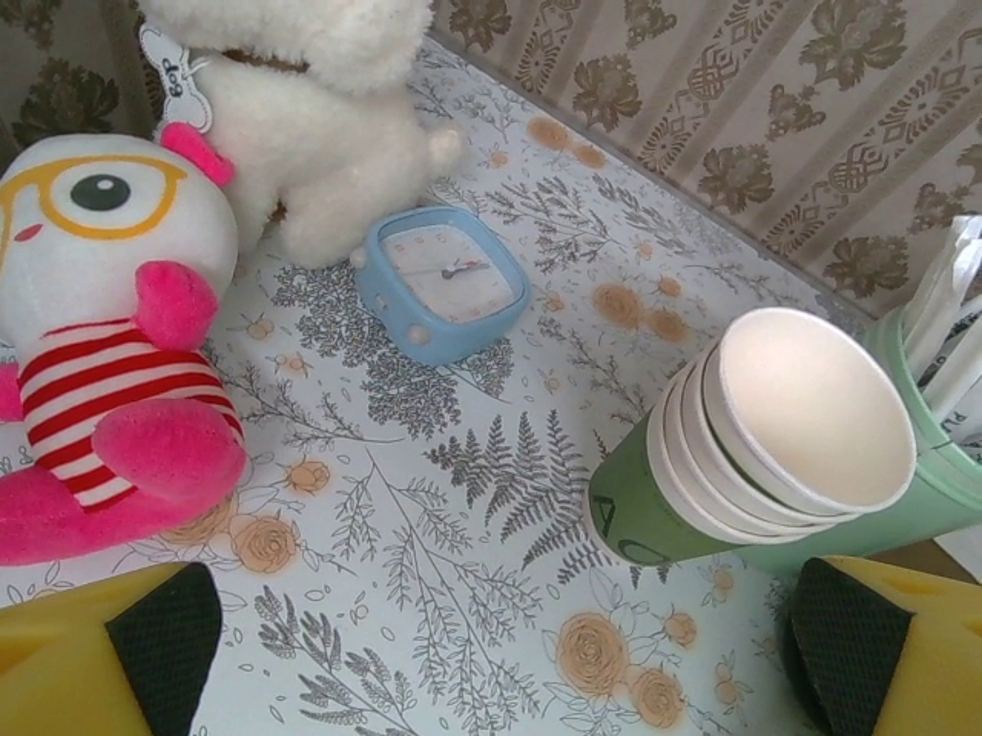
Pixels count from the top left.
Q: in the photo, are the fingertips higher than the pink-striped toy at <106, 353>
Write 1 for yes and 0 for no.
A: 0.
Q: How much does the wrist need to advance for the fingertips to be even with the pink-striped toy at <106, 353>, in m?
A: ~0.149 metres.
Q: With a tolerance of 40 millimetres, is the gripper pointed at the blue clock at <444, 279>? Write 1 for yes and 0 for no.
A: 0
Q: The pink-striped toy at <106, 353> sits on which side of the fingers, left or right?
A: Left.
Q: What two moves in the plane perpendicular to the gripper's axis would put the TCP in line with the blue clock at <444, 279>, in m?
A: Left: 0.034 metres / down: 0.038 metres.
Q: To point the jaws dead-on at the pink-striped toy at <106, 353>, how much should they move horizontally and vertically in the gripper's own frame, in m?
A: Left: 0.161 metres / down: 0.027 metres.
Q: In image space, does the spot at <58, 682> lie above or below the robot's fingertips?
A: Below.
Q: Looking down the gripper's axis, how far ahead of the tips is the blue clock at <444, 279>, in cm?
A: ~28.0 centimetres.
